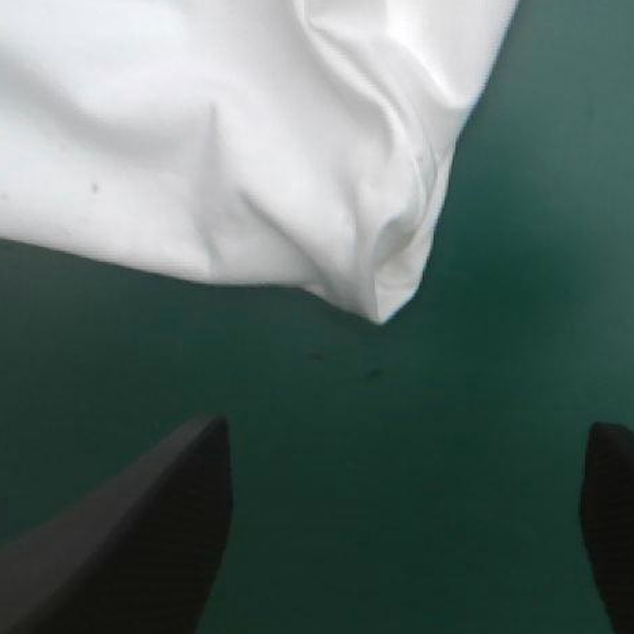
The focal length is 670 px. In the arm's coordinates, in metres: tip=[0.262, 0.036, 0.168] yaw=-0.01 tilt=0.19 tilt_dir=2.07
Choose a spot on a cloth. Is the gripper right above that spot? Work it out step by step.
Cloth: at (224, 139)
Going straight down, the gripper lands at: (430, 340)
Error right in the image ≈ -0.058 m
Error up in the image ≈ 0.059 m
Image right, in the arm's axes = (cos(yaw), sin(yaw)) = (cos(-0.01), sin(-0.01)) = (1.000, -0.010)
Image up, in the arm's axes = (-sin(yaw), cos(yaw)) = (0.010, 1.000)
Move = error right × image right + error up × image up = -0.058 × (1.000, -0.010) + 0.059 × (0.010, 1.000) = (-0.057, 0.060) m
Target = tip + move = (0.262, 0.036) + (-0.057, 0.060) = (0.205, 0.096) m
Distance to move = √((-0.057)² + 0.060²) = 0.083 m
Lined up (within 0.02 m)? 0.083 ≥ 0.02, so no
